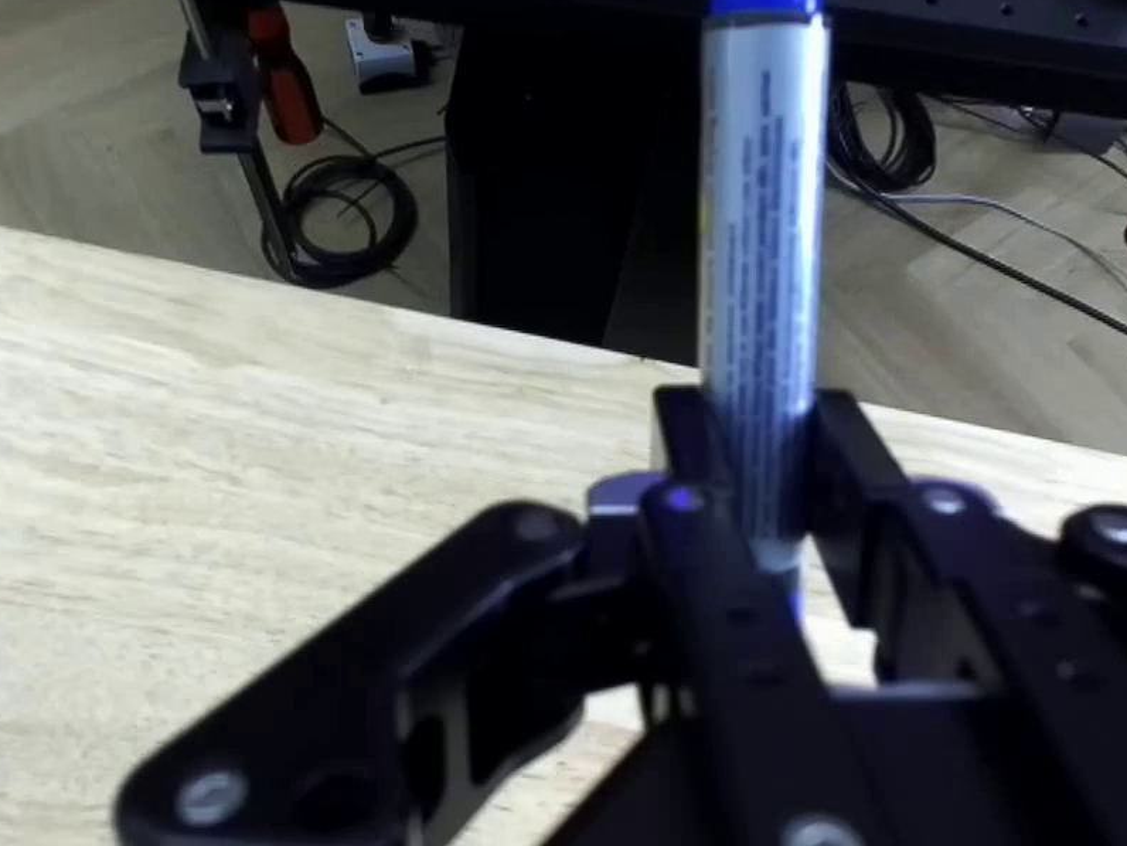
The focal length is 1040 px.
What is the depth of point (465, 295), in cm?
89.4
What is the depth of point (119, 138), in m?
1.25
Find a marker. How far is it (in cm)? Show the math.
Position in the image: (766, 50)
Edges: (701, 287), (818, 288)
Span in pixels = sqrt((818 - 701)^2 + (288 - 287)^2) = 117 px
True span: about 1.7 cm
Distance = focal length * true span / span in pixels = 1040 * 1.7 / 117 = 15.1 cm
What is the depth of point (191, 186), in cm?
122.5
